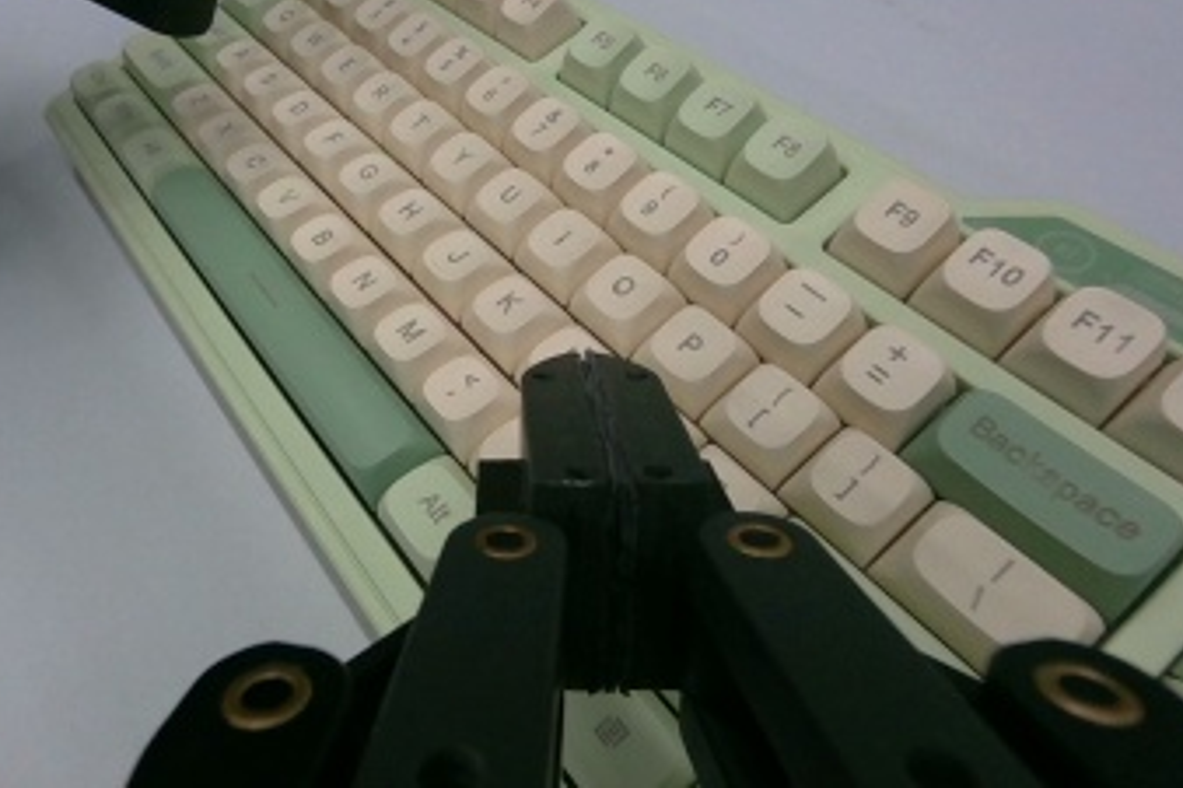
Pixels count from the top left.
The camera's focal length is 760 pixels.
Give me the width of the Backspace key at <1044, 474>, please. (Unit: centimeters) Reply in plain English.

The Backspace key at <1044, 474> has a width of 1.8 cm.

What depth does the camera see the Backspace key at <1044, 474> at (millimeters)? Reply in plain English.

The range from the camera to the Backspace key at <1044, 474> is 116 mm.

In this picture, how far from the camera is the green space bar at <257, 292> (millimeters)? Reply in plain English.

The camera is separated from the green space bar at <257, 292> by 173 mm.

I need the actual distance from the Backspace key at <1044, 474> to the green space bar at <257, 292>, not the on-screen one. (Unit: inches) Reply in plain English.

The real-world distance between the Backspace key at <1044, 474> and the green space bar at <257, 292> is approximately 6.1 in.

